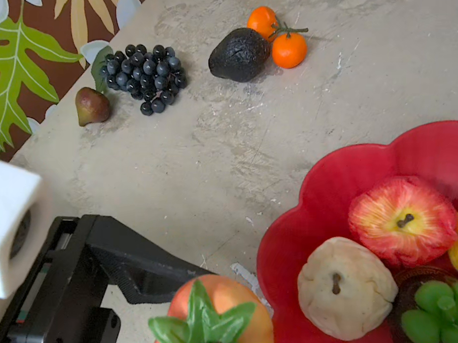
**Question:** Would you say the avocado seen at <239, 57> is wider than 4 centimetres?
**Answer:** yes

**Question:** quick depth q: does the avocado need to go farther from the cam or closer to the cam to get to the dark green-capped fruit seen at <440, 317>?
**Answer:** closer

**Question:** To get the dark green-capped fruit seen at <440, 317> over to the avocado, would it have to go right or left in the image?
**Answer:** left

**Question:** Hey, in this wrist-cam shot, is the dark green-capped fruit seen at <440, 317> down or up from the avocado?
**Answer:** down

